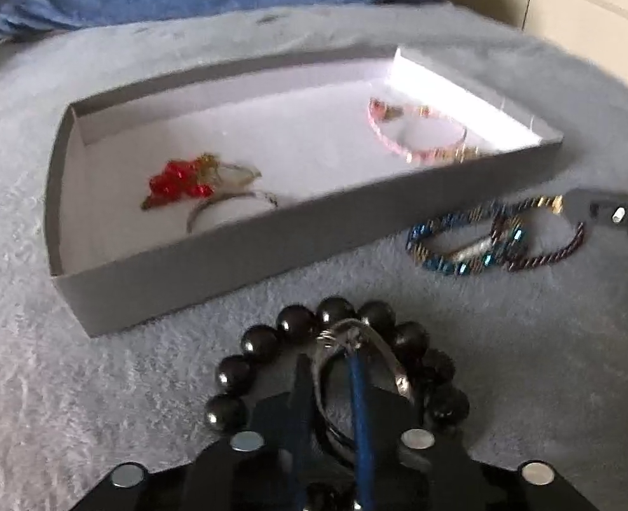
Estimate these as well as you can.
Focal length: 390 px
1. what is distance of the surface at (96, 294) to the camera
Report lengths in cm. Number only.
12.2
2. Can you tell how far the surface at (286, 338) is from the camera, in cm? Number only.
13.8
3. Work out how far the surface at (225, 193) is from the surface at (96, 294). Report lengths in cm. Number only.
9.7
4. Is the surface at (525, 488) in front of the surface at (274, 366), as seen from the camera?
Yes
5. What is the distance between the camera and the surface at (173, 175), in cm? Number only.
20.3
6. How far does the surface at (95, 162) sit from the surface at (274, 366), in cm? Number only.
19.3
